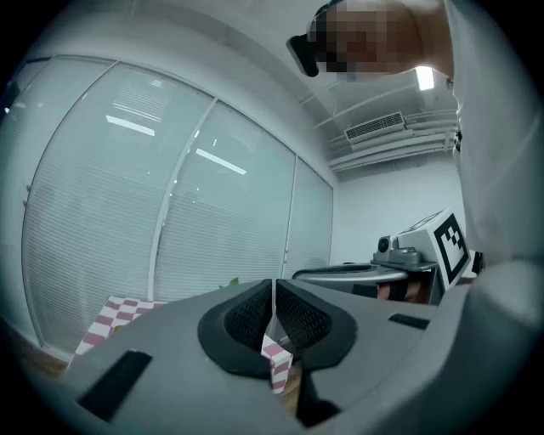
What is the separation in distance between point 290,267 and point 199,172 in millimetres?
1168

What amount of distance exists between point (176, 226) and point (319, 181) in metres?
1.864

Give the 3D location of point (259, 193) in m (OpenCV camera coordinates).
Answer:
(-0.117, -0.208, 1.120)

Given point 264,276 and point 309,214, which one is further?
point 309,214

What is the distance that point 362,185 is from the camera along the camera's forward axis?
1999mm

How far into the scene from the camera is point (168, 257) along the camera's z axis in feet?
2.049

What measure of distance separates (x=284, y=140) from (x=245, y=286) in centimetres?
166.0

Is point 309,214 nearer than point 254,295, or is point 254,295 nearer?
point 254,295

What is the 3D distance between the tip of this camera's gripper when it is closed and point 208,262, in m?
0.841

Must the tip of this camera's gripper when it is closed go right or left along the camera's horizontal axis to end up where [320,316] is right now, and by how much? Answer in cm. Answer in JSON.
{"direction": "right", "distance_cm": 1.8}

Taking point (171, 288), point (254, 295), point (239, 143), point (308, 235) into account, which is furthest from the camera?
point (308, 235)

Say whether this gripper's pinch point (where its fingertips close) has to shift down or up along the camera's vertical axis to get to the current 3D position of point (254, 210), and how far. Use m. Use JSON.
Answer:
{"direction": "up", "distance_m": 0.107}

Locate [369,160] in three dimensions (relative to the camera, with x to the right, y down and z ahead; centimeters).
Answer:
(156.5, -92.1, 169.3)

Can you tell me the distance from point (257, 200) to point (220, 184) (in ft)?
1.091

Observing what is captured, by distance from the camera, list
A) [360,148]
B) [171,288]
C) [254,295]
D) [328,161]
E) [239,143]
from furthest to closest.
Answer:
1. [328,161]
2. [360,148]
3. [239,143]
4. [171,288]
5. [254,295]

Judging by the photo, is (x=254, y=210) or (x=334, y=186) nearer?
(x=254, y=210)

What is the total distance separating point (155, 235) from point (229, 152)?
80.6 cm

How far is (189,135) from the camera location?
0.743m

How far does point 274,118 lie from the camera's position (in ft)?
4.529

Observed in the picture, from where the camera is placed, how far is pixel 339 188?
2.272 m

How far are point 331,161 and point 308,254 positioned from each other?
180.2cm

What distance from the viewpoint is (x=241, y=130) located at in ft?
3.492

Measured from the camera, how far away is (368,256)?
157.0 centimetres

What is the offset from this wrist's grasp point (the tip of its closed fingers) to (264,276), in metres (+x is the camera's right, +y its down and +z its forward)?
(-0.078, 0.468, 0.941)

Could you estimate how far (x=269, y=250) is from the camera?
1122 mm

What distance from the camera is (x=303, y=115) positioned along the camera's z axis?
1895 millimetres

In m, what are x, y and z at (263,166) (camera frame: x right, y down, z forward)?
(-0.094, -0.489, 1.184)
